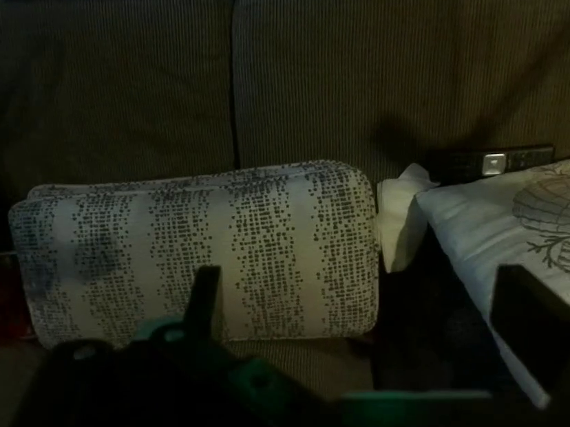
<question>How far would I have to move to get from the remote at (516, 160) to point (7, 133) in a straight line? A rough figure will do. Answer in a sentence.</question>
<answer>Point (7, 133) lies at a distance from the remote at (516, 160) of about 863 mm.</answer>
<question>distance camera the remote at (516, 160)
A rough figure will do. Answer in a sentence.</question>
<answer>From the lens, the remote at (516, 160) is about 836 mm away.</answer>
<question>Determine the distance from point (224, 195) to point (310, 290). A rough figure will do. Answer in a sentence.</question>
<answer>Measured point to point, point (224, 195) and point (310, 290) are 193 mm apart.</answer>
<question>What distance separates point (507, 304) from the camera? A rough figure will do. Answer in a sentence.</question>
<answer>Seen from the camera, point (507, 304) lies at a depth of 154 mm.</answer>
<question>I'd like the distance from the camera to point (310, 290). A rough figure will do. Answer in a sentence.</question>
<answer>From the lens, point (310, 290) is about 757 mm away.</answer>
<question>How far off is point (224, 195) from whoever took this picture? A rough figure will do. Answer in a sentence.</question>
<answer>The distance from the camera to point (224, 195) is 758 mm.</answer>
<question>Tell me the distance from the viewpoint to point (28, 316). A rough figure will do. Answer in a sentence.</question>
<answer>The camera sees point (28, 316) at a depth of 897 mm.</answer>
